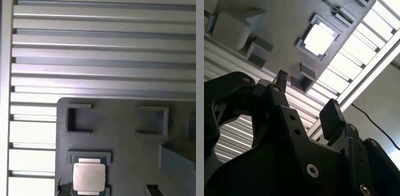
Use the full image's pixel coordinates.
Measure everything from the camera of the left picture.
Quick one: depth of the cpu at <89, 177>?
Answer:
Approx. 310 mm
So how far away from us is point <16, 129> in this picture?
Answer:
Approx. 333 mm
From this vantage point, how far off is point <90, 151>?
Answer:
Approx. 317 mm
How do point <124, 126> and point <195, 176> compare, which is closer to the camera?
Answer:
Point <195, 176>
